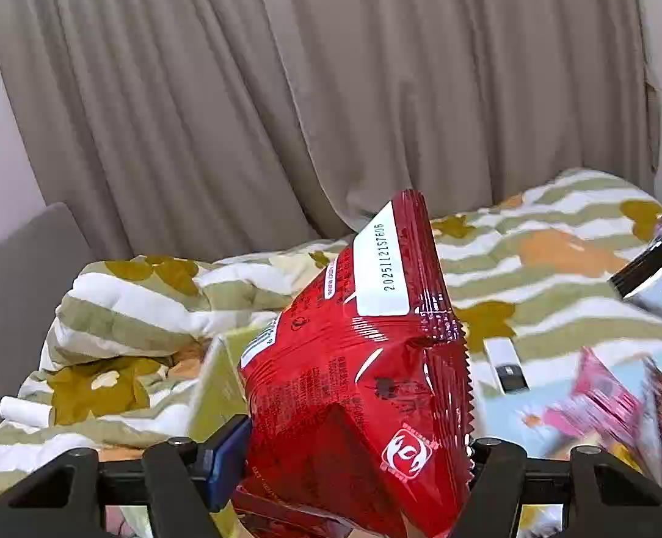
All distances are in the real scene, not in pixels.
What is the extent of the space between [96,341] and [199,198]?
766 mm

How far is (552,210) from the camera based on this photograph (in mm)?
1216

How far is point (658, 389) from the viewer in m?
0.300

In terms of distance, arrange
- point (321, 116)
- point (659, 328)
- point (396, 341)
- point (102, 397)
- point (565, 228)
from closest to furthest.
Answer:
point (396, 341), point (659, 328), point (102, 397), point (565, 228), point (321, 116)

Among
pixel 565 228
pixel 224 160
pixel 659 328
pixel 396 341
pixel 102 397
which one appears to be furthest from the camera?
pixel 224 160

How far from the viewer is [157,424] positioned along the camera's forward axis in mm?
770

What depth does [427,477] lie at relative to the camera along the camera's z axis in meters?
0.094

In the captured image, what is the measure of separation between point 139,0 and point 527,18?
1.223m

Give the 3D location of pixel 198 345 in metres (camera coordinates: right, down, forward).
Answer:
(-0.304, 0.170, 1.001)

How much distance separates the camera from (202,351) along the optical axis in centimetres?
101.7

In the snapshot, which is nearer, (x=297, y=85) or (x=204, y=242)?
(x=297, y=85)

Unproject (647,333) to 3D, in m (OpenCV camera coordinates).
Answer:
(0.585, 0.103, 0.689)

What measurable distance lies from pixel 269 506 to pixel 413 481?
52 millimetres

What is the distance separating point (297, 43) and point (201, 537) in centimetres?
131.4

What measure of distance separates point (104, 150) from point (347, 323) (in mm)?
1535

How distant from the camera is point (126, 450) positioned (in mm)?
696

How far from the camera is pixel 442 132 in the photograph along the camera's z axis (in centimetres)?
136.6

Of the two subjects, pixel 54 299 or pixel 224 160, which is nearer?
pixel 54 299

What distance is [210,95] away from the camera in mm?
1347

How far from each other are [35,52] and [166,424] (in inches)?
52.93

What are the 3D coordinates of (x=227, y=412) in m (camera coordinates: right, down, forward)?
(-0.111, 0.151, 0.460)

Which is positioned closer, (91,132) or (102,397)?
(102,397)

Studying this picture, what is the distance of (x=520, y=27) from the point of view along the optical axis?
48.09 inches
